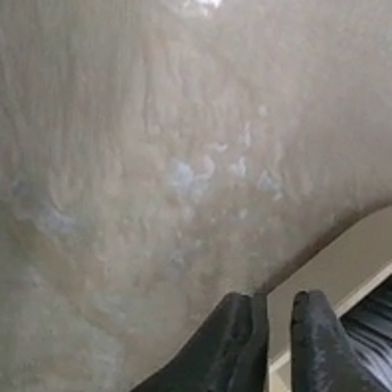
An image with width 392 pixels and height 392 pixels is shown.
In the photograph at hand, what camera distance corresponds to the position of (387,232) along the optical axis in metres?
0.214

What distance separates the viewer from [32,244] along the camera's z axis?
0.225 metres

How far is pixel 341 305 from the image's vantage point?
0.642ft

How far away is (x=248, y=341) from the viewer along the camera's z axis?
0.116m

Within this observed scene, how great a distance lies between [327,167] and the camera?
0.227 m

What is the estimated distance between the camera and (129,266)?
0.228 meters

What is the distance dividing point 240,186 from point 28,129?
5.5 centimetres

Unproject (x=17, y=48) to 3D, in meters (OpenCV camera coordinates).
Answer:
(-0.043, -0.036, 0.214)

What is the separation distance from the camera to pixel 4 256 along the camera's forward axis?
0.225 m

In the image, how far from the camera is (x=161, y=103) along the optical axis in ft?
0.721

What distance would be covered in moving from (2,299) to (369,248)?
0.309 ft

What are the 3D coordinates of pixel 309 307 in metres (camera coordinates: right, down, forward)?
(0.018, 0.017, 0.131)

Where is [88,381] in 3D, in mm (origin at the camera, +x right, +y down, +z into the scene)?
(-27, 49, 234)

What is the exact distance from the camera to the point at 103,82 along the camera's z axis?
21.8cm
